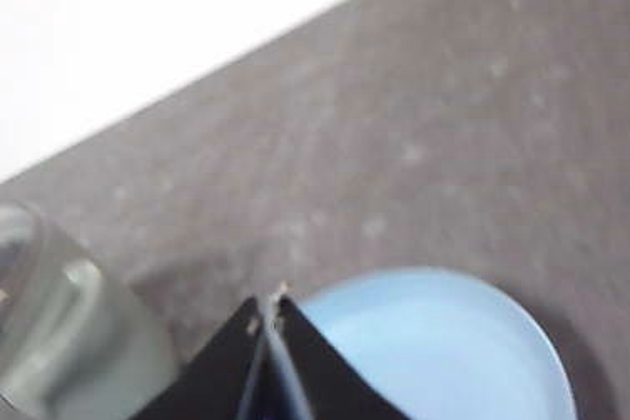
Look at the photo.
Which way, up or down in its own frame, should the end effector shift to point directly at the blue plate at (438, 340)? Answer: down
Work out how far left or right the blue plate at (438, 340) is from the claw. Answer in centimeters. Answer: 8.3 cm right
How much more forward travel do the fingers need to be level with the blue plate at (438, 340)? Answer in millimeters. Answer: 192 mm
